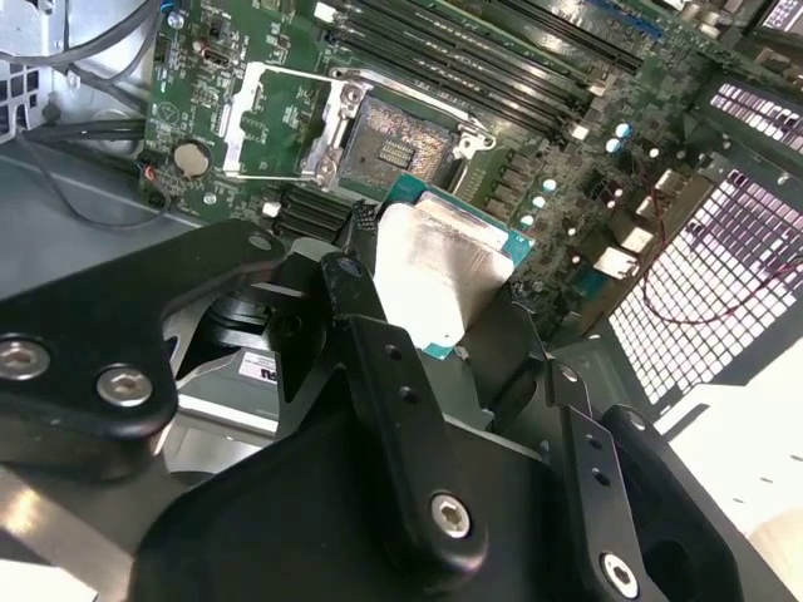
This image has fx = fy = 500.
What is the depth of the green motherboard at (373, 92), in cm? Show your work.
Actual size ≈ 28.3 cm
Edge pixels: (173, 25), (652, 186)
Size in pixels = √((652 - 173)² + (186 - 25)²) = 505 px
Depth = focal length · actual size / size in pixels = 500 · 28.3 / 505 = 28.0 cm
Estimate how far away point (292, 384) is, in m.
0.106
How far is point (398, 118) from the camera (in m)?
0.283
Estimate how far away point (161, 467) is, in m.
0.062
